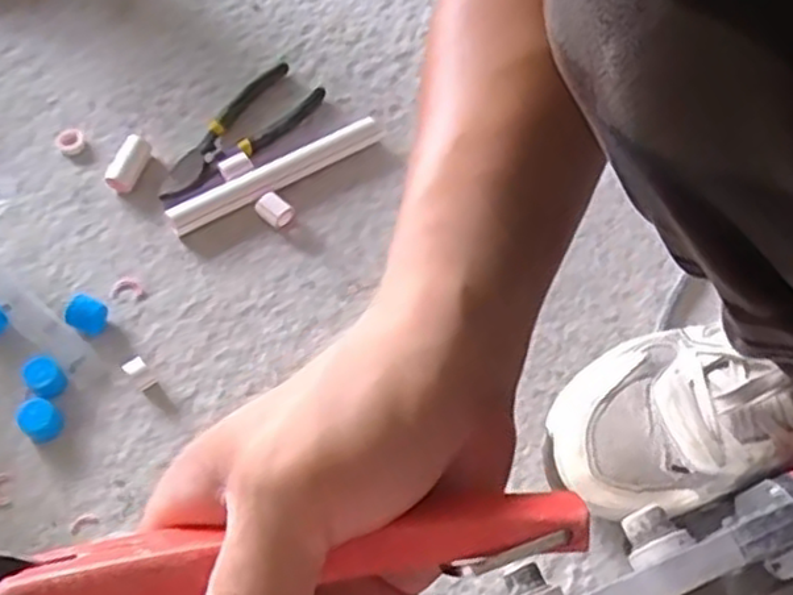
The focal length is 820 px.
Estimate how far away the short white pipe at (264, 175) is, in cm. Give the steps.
Opposite edges: (171, 225), (378, 125)
True size across the view ≈ 17.7 cm
Size in pixels = √((378 − 171)² + (225 − 125)²) = 230 px
Distance from the camera = focal length × true size / size in pixels = 820 × 17.7 / 230 = 63.1 cm
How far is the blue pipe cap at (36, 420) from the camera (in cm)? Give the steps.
Opposite edges: (22, 403), (57, 436)
True size across the view ≈ 3.1 cm
Size in pixels = √((57 − 22)² + (436 − 403)²) = 48 px
Distance from the camera = focal length × true size / size in pixels = 820 × 3.1 / 48 = 53.0 cm
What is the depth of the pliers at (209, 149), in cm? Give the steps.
Opposite edges: (172, 199), (318, 86)
True size across the view ≈ 14.5 cm
Size in pixels = √((318 − 172)² + (199 − 86)²) = 185 px
Distance from the camera = focal length × true size / size in pixels = 820 × 14.5 / 185 = 64.3 cm
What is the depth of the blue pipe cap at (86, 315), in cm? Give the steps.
Opposite edges: (66, 305), (107, 325)
True size across the view ≈ 3.2 cm
Size in pixels = √((107 − 66)² + (325 − 305)²) = 46 px
Distance from the camera = focal length × true size / size in pixels = 820 × 3.2 / 46 = 57.0 cm
